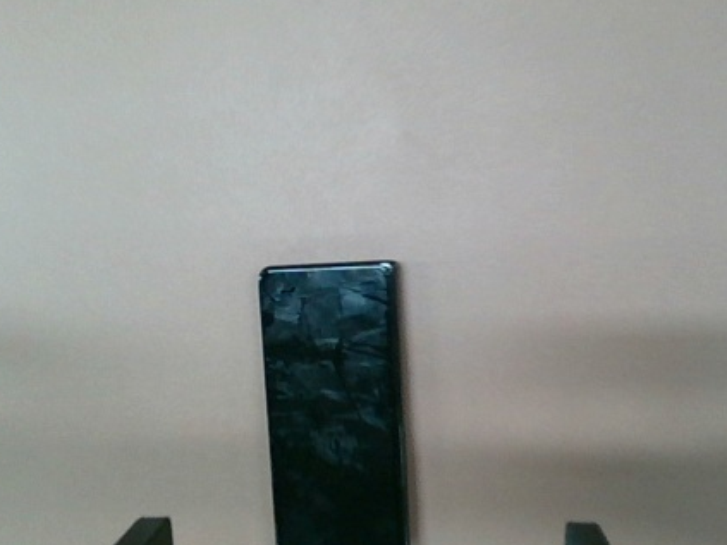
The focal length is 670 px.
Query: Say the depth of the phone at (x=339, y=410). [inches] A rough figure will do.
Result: 13 inches
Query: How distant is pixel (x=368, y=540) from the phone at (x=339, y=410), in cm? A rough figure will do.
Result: 7 centimetres
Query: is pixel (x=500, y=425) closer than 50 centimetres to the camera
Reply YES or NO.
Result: YES
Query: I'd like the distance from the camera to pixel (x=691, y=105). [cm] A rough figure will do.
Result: 29 centimetres
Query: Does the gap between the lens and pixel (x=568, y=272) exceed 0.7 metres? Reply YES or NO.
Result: NO
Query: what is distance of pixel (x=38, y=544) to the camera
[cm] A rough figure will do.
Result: 41 centimetres
